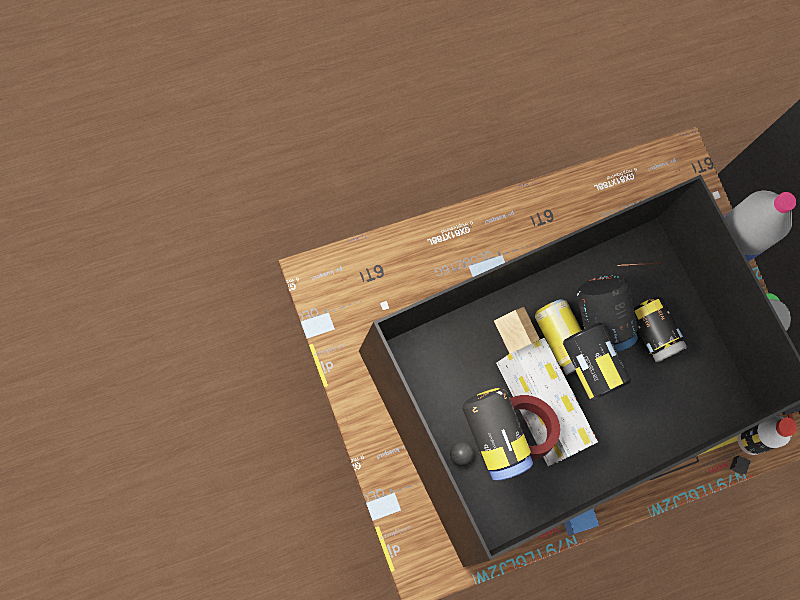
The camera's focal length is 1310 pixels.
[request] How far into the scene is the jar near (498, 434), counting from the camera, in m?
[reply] 2.01
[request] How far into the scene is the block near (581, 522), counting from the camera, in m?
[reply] 2.17
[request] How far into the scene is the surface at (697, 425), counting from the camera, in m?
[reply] 2.28
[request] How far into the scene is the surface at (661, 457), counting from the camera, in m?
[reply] 2.25
